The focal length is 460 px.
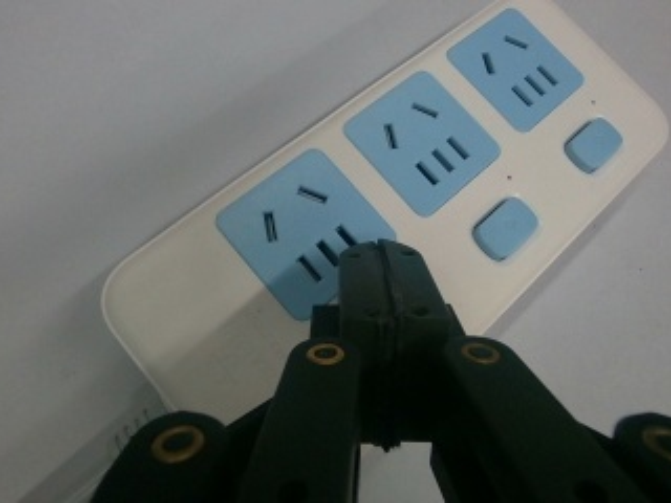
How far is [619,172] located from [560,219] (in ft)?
0.089

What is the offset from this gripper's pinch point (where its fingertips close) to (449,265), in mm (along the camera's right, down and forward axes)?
(19, -3, 5)

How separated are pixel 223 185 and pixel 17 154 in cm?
6.4

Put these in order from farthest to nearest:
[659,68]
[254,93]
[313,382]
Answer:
[659,68]
[254,93]
[313,382]

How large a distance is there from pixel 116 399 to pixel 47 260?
46 millimetres

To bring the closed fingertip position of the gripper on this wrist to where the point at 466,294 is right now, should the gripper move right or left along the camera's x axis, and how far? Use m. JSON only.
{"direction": "right", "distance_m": 0.023}

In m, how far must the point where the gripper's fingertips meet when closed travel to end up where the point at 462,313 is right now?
0.024

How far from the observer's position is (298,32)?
166 millimetres

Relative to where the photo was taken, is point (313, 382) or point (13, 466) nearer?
point (313, 382)

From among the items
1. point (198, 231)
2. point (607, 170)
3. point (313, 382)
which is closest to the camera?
point (313, 382)

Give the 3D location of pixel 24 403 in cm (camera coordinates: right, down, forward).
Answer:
(-8.4, 4.1, 12.1)

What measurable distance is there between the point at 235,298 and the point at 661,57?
0.202 meters

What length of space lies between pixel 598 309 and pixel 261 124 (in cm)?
13.0

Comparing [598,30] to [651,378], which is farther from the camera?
[598,30]

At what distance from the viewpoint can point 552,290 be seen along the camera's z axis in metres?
0.153

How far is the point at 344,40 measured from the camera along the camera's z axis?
0.168m

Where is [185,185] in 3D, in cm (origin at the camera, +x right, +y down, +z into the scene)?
(-4.8, -2.1, 14.4)

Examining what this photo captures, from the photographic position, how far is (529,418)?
57 millimetres

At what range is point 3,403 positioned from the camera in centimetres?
12.1

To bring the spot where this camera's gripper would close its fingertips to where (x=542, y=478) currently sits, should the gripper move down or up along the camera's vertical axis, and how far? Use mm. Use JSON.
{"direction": "down", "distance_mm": 18}

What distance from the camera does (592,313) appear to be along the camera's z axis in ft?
0.500

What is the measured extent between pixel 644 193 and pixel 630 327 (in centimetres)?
5.3

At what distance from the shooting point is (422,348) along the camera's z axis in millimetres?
77

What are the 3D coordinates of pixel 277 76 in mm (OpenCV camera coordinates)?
(-20, -62, 160)

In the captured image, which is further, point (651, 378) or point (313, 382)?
point (651, 378)

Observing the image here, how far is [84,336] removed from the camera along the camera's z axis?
0.128 meters

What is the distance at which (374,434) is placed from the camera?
3.18 inches
